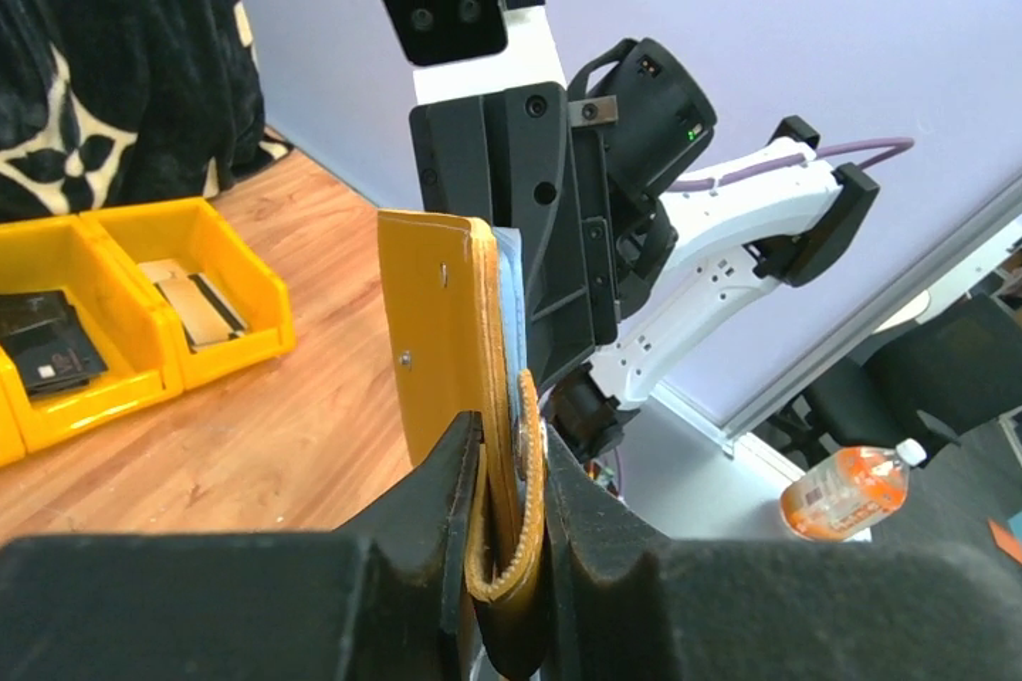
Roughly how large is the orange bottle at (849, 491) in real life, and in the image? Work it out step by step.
True size ≈ 20.5 cm
Opposite edges: (790, 527), (921, 448)
Apparent size = √((921 − 790)² + (527 − 448)²) = 153 px
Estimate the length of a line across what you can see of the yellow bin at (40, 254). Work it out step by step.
True size ≈ 18.2 cm
Opposite edges: (1, 226), (117, 416)
Apparent size = √((117 − 1)² + (416 − 226)²) = 223 px
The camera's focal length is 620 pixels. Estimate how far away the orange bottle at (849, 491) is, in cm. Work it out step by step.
Distance = focal length × true size / apparent size = 620 × 20.5 / 153 = 83.1 cm
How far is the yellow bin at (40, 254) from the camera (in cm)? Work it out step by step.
Distance = focal length × true size / apparent size = 620 × 18.2 / 223 = 50.6 cm
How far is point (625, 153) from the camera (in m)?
0.29
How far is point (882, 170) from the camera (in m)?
0.74
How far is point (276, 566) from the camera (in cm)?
3.3
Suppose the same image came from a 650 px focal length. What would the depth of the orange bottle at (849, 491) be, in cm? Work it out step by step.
Distance = focal length × true size / apparent size = 650 × 20.5 / 153 = 87.1 cm
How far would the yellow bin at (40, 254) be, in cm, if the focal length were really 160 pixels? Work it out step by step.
Distance = focal length × true size / apparent size = 160 × 18.2 / 223 = 13.1 cm
